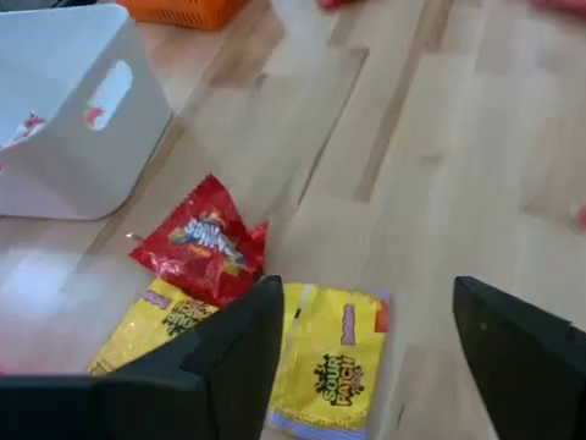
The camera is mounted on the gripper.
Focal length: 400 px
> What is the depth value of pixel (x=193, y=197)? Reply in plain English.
Along the camera's viewing axis, pixel (x=193, y=197) is 26.3cm out.
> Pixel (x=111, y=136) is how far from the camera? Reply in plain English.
Pixel (x=111, y=136) lies at roughly 27.7cm from the camera.
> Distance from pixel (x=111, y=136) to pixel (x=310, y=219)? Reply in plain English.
From pixel (x=310, y=219) to pixel (x=111, y=136) it is 14.5cm.
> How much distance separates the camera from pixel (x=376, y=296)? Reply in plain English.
From the look of it, pixel (x=376, y=296) is 21.2cm from the camera.
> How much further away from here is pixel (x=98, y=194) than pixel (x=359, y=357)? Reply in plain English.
Along the depth axis, pixel (x=98, y=194) lies beyond pixel (x=359, y=357) by 8.8cm.
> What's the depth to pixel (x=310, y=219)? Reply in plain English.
The camera depth at pixel (x=310, y=219) is 25.2cm.
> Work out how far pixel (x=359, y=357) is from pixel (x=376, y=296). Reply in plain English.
The distance from pixel (x=359, y=357) to pixel (x=376, y=296) is 3.6cm.
